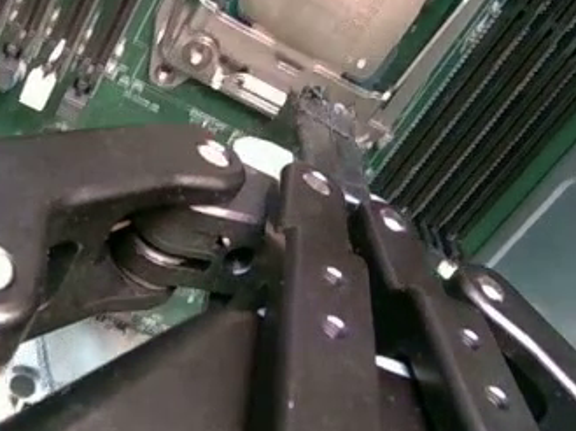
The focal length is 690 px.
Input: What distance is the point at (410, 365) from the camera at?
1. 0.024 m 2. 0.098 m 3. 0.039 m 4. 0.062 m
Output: 2
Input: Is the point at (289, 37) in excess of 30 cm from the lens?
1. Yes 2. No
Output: 2
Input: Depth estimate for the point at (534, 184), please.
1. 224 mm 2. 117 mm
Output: 1
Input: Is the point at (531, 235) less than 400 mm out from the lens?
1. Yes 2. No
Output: 1
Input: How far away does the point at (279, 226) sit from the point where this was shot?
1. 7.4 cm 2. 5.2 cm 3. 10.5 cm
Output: 3
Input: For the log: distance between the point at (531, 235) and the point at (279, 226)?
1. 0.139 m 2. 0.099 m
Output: 1
